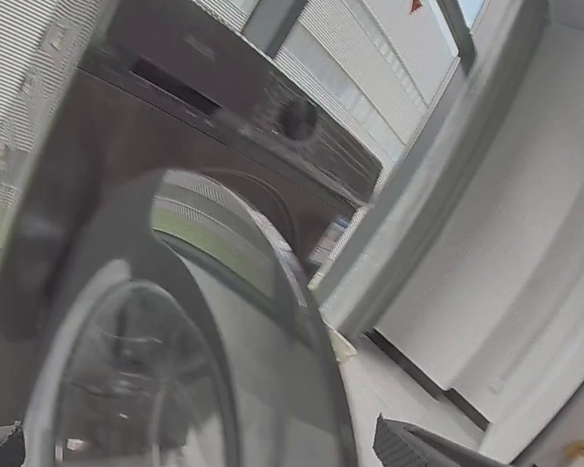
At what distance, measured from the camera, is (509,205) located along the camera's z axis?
2.562 meters

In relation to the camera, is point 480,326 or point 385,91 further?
point 480,326

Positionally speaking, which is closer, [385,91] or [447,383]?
[385,91]

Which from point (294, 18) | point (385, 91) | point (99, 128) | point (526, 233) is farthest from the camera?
point (526, 233)

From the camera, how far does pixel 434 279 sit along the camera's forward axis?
2752 millimetres

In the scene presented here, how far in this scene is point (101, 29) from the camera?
0.956 feet

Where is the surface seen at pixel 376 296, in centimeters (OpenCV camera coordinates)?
(56.2, 40.6, 247.8)

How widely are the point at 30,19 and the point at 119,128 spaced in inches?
30.86

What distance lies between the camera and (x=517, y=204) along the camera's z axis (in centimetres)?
253.9

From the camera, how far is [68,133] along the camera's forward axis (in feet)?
1.061

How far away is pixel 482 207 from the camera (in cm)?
265.4

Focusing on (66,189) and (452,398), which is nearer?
(66,189)

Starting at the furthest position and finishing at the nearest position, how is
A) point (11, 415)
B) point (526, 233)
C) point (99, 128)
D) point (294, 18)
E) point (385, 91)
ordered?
point (526, 233), point (385, 91), point (294, 18), point (11, 415), point (99, 128)

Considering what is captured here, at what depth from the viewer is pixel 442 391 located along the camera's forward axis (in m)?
2.617

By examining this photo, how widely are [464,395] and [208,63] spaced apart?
304.2 centimetres

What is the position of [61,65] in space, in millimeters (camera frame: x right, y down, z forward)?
(-235, -185, 324)

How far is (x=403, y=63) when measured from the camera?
76.04 inches

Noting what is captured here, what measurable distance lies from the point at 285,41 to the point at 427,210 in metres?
1.504

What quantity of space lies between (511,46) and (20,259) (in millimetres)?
2802

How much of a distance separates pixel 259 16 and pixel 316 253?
91.7 cm

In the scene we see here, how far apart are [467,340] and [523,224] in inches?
34.72

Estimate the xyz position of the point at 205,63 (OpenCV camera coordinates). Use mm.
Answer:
(-88, -188, 381)

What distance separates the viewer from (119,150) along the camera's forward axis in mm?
371
